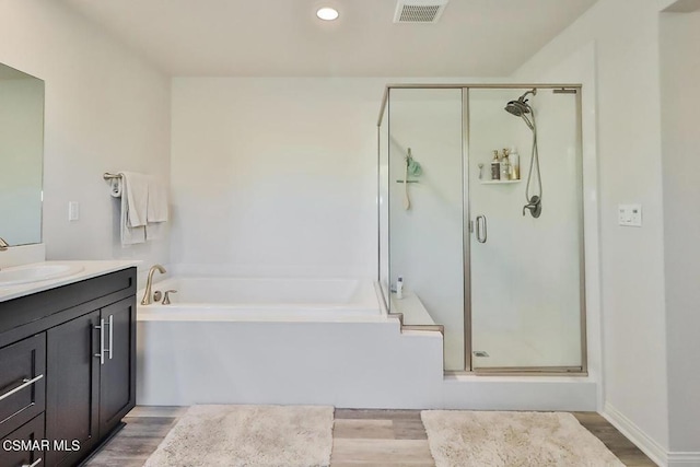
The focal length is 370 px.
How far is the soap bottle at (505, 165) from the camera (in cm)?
286.3
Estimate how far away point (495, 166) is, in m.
2.848
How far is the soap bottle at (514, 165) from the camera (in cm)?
286.9
